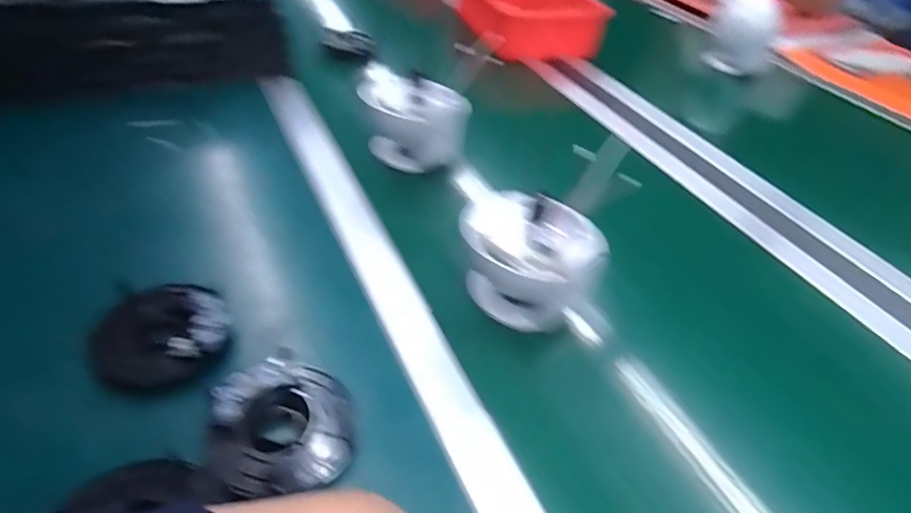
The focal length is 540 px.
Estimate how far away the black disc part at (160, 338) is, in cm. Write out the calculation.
Endpoints: (87, 339), (232, 339)
True span: about 11.7 cm
Span in pixels = 232 - 87 = 145 px
Depth = focal length * true span / span in pixels = 540 * 11.7 / 145 = 43.6 cm
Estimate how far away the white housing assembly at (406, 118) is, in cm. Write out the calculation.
Endpoints: (363, 105), (471, 105)
True span: about 13.3 cm
Span in pixels = 471 - 363 = 108 px
Depth = focal length * true span / span in pixels = 540 * 13.3 / 108 = 66.5 cm
